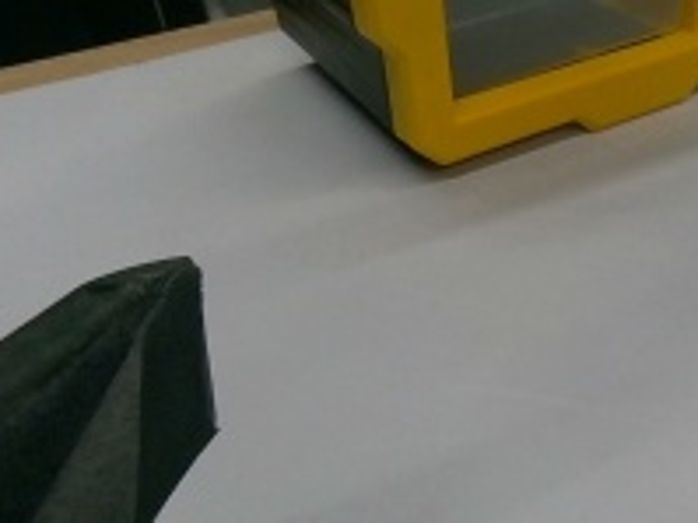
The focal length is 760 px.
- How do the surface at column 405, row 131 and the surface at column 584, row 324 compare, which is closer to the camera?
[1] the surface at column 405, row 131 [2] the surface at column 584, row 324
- [2]
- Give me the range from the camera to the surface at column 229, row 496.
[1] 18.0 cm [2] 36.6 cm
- [1]
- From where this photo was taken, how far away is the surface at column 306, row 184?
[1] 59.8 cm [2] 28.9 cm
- [2]
